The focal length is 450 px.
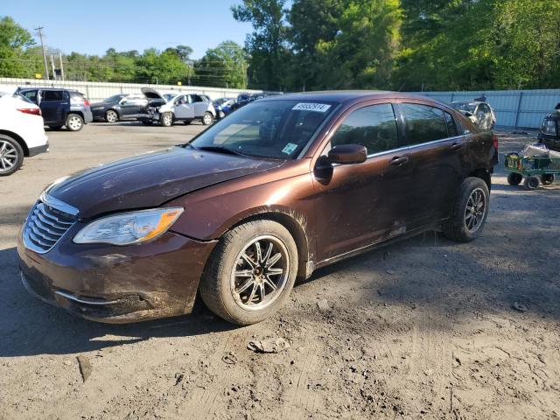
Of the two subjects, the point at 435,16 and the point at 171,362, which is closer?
the point at 171,362

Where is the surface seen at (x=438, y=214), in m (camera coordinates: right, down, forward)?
(1.61, 0.05, 4.52)

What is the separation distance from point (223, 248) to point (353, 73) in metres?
61.0

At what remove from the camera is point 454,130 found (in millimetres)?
4668

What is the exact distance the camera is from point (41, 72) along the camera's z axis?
79.4m

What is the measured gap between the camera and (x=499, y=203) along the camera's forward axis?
6.93 meters

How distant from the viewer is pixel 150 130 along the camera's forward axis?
20688 millimetres

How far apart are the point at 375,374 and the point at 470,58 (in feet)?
123

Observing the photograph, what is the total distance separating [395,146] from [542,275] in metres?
1.81

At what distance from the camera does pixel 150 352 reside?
9.29 feet

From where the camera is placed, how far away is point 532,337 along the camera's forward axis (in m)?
3.07

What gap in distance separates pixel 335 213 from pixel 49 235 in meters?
2.00

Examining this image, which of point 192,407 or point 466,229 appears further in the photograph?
point 466,229

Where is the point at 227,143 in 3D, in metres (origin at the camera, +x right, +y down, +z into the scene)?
(-0.46, -0.57, 3.88)

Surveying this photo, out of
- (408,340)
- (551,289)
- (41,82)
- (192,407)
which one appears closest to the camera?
(192,407)

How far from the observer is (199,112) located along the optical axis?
24.6 m

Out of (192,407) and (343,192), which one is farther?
(343,192)

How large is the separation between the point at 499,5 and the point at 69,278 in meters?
34.6

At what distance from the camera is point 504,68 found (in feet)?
101

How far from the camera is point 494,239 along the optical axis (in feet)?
16.8

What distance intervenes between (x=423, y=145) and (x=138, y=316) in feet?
9.67

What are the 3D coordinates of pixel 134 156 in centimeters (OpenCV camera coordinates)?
(-129, -48, 396)

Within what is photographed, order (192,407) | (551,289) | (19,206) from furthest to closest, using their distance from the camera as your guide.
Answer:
1. (19,206)
2. (551,289)
3. (192,407)
